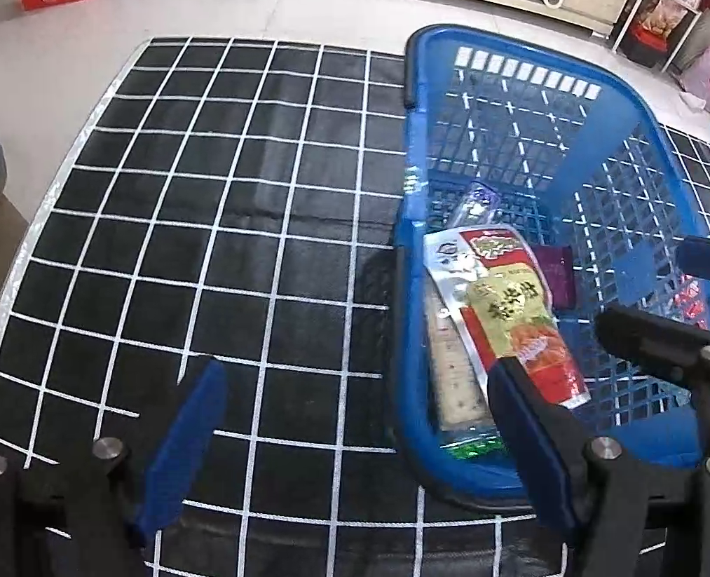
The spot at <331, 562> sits 20.7 cm from the camera.
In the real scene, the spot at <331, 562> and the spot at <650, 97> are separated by 170.4 cm, point to point.
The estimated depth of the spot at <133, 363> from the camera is 24.3 cm.
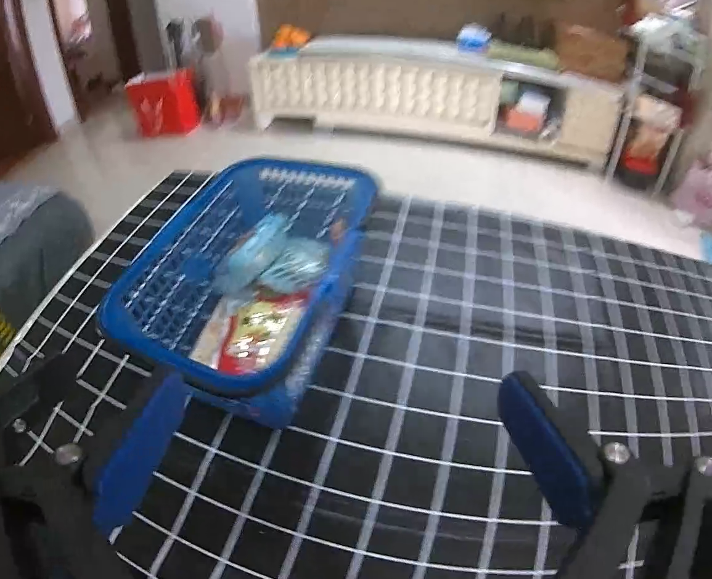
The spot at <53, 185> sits 151.3 cm from the camera.
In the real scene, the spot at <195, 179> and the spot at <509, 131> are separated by 135.7 cm, point to point.
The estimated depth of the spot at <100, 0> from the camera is 197.9 cm.
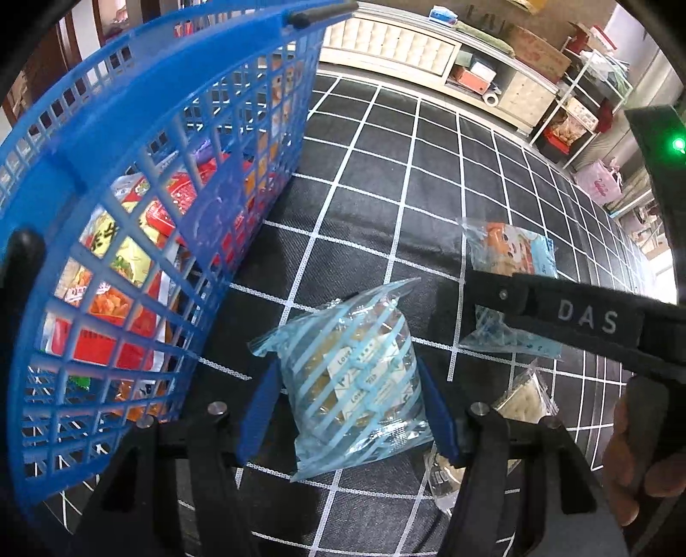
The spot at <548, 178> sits 24.3 cm from the camera.
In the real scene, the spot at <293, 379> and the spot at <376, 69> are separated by 143.5 cm, point to point.
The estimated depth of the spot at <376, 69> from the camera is 97.2 cm.
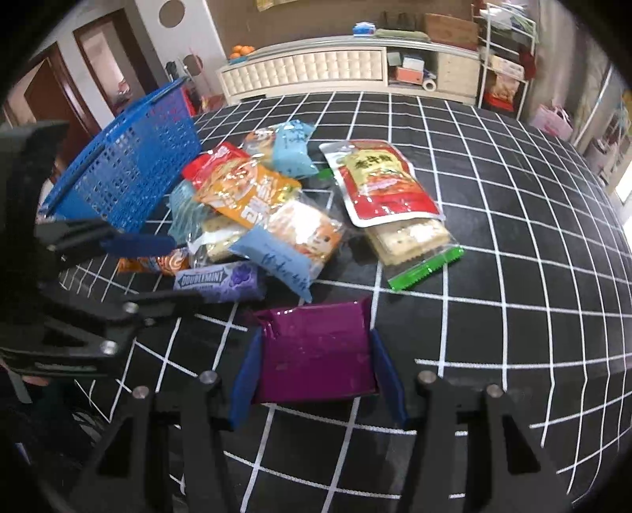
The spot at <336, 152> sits 22.8 cm from the camera.
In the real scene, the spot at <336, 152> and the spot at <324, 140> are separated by 6.1 cm, point to point.
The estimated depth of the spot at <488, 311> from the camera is 14.4 cm.
